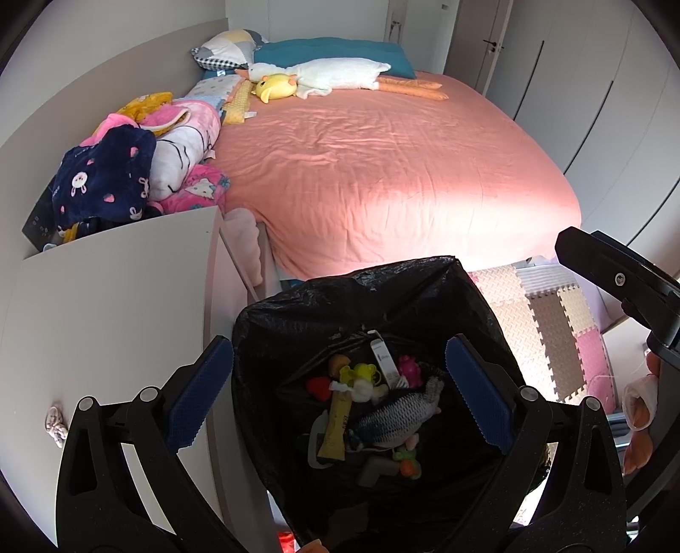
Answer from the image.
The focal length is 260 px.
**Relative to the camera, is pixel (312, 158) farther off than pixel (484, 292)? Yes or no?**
no

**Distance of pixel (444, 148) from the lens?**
about 885 mm

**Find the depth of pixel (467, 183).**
about 786 mm

